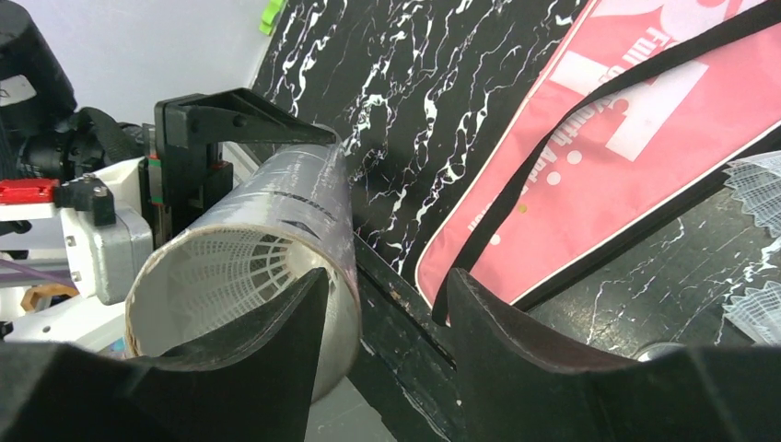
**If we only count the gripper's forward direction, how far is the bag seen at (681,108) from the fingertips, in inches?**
7.1 in

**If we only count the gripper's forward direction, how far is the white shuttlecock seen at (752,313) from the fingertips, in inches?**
2.1 in

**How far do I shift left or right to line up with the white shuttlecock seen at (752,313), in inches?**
10.2 in to the right

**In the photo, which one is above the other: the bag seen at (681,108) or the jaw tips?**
the bag seen at (681,108)

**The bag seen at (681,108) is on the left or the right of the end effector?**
right

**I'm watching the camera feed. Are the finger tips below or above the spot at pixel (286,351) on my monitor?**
above

